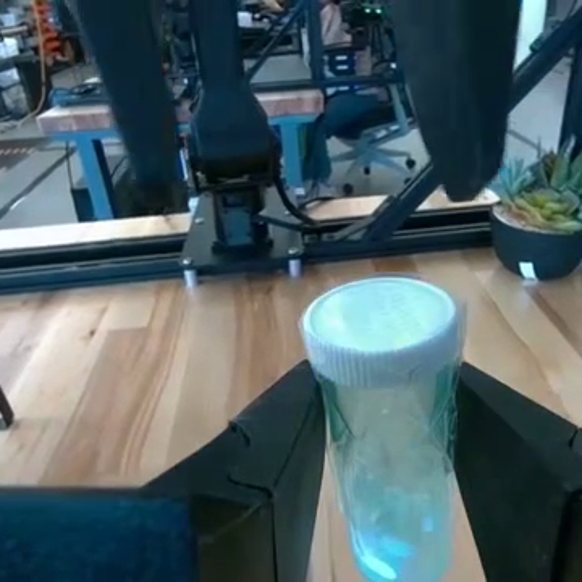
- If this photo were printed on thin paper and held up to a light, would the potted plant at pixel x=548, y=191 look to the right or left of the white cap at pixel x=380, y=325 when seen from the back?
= left
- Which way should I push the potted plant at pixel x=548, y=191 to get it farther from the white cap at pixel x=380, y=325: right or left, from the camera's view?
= right
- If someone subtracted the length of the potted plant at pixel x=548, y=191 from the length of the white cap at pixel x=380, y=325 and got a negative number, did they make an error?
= no
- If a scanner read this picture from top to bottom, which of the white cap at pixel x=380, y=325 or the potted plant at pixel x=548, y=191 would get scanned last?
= the white cap
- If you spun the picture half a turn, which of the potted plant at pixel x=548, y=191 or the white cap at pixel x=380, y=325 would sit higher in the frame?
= the white cap
